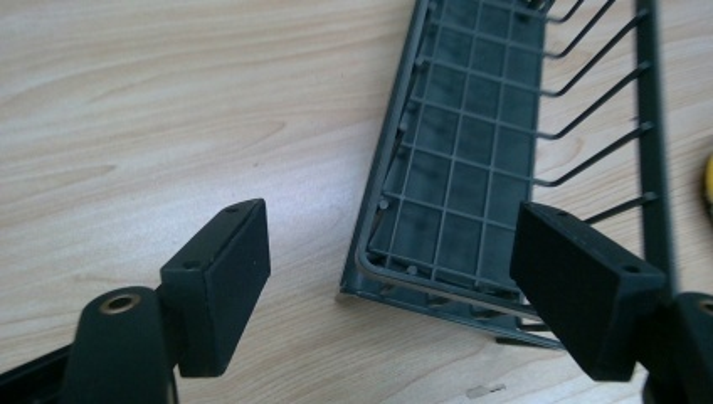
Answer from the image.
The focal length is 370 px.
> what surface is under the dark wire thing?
it's sitting on a light wood-grain surface.
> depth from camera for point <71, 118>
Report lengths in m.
0.210
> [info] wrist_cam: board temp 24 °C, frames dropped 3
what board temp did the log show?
the log showed a board temp of 24 °c.
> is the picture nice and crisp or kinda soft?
it's kinda soft and a bit grainy.
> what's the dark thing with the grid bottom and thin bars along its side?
a wire rack or basket
